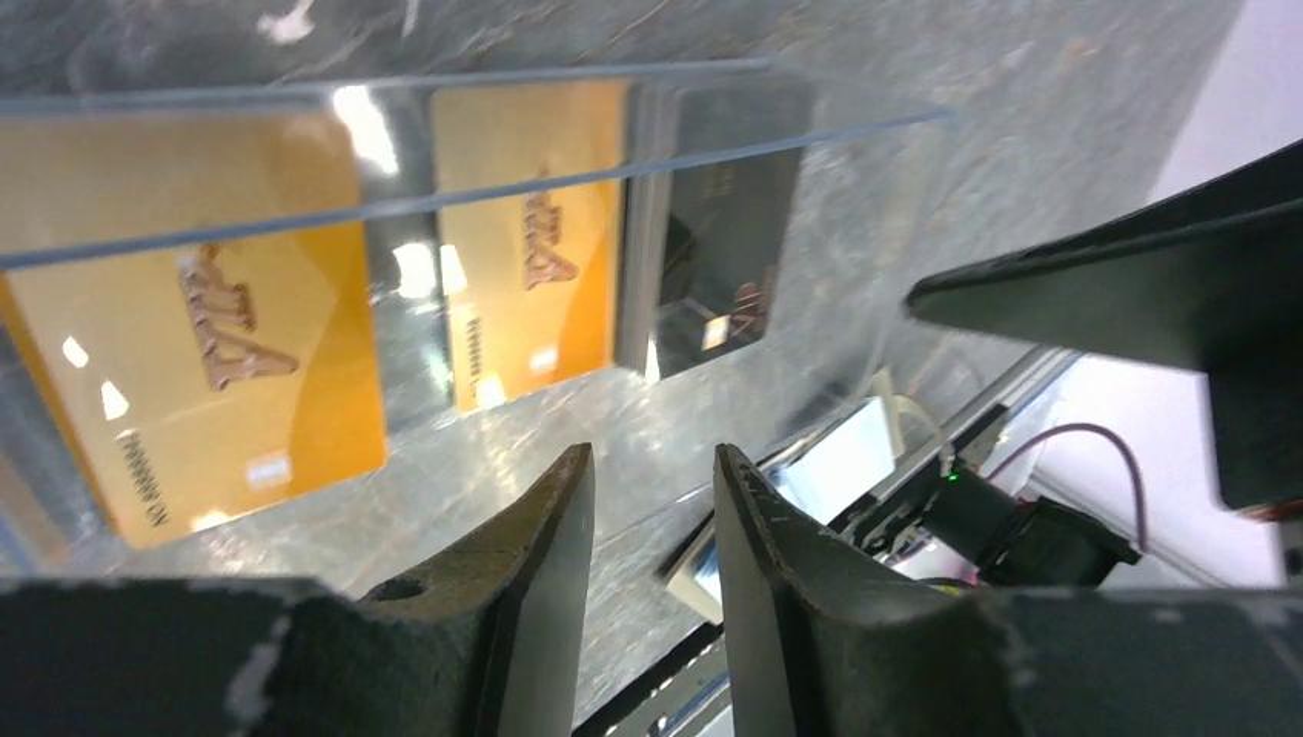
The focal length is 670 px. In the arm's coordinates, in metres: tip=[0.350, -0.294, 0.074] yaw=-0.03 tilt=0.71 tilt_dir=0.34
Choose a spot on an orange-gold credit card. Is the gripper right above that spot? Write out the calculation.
Orange-gold credit card: pixel (530, 244)
Spot straight below the gripper: (517, 334)
Offset right in the picture ≈ 0.008 m
Offset up in the picture ≈ 0.025 m
Picture right, in the arm's axes = (cos(yaw), sin(yaw)) = (cos(-0.03), sin(-0.03)) = (1.000, -0.030)
Picture up, in the arm's axes = (-sin(yaw), cos(yaw)) = (0.030, 1.000)
Move = offset right × picture right + offset up × picture up = 0.008 × (1.000, -0.030) + 0.025 × (0.030, 1.000) = (0.009, 0.025) m
Goal = tip + move = (0.350, -0.294) + (0.009, 0.025) = (0.359, -0.269) m
Distance to move = √(0.009² + 0.025²) = 0.027 m
Lined up (within 0.02 m)? 0.027 ≥ 0.02, so no
